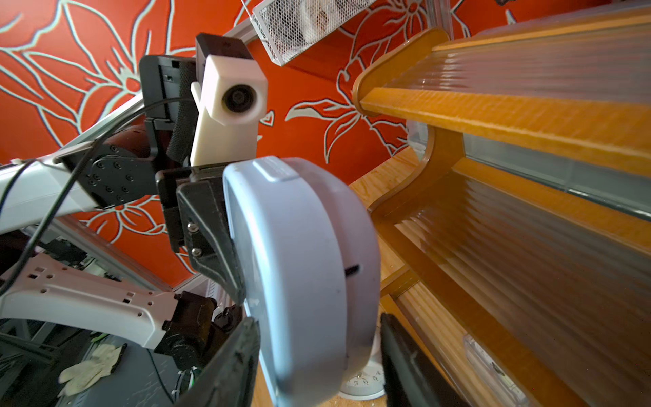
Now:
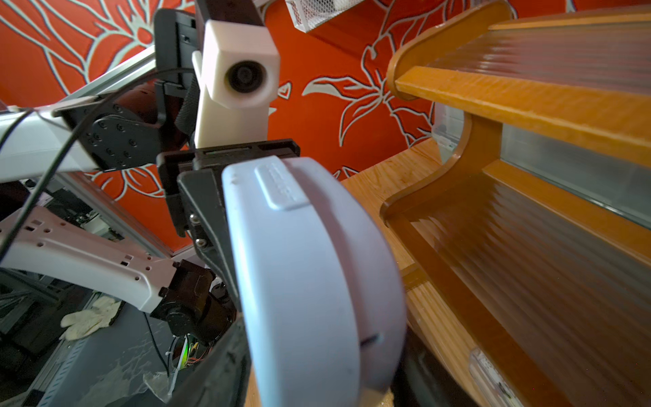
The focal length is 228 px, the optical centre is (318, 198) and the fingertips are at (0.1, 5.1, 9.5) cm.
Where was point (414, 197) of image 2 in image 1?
[394, 200]
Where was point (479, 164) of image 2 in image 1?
[448, 163]
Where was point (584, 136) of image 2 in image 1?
[494, 132]
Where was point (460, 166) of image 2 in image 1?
[431, 167]
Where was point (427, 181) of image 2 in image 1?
[404, 184]
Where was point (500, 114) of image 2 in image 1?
[437, 121]
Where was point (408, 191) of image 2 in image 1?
[389, 195]
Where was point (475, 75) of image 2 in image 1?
[419, 91]
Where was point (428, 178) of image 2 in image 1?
[405, 181]
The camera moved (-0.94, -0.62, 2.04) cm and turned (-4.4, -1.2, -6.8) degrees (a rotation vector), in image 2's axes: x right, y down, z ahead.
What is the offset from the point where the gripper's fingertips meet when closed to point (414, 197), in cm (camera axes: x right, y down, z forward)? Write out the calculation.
Same point in image 1: (394, 200)
Lens distortion: small
Without the rotation = (394, 200) rotated by (4.4, 1.2, 6.8) degrees = (400, 192)
Shift in x = 400 - 414 = -14 px
Pixels from centre = 400 - 318 = 82 px
Depth = (focal length * move right - pixels from centre * move ahead) / shift = (228 * (-0.94) - 82 * 2.04) / (-14) = (-214.32 - 167.28) / (-14) = -381.6 / (-14) = 27.3 cm
Right of the camera = (x - centre x) * depth / focal length = (414 - 318) * 27.3 / 228 = 11.5 cm
Down from the camera = (y - centre y) * depth / focal length = (197 - 198) * 27.3 / 228 = -0.1 cm
Offset = (right, down, depth) - fingertips = (11.5, -0.1, 27.3) - (0.1, 5.1, 9.5) = (11.4, -5.2, 17.8) cm
Between the fingers? no
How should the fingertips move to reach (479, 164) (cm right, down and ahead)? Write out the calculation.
Same point in image 1: (448, 163)
Lens distortion: small
Without the rotation = (448, 163) rotated by (4.4, 1.2, 6.8) degrees = (460, 161)
Shift in x = 460 - 479 = -19 px
Pixels from centre = 460 - 318 = 142 px
Depth = (focal length * move right - pixels from centre * move ahead) / shift = (228 * (-0.94) - 142 * 2.04) / (-19) = (-214.32 - 289.68) / (-19) = -504 / (-19) = 26.5 cm
Right of the camera ≈ 18.8 cm
Down from the camera ≈ -3.7 cm
Offset = (right, down, depth) - fingertips = (18.8, -3.7, 26.5) - (0.1, 5.1, 9.5) = (18.7, -8.8, 17.0) cm
Between the fingers? no
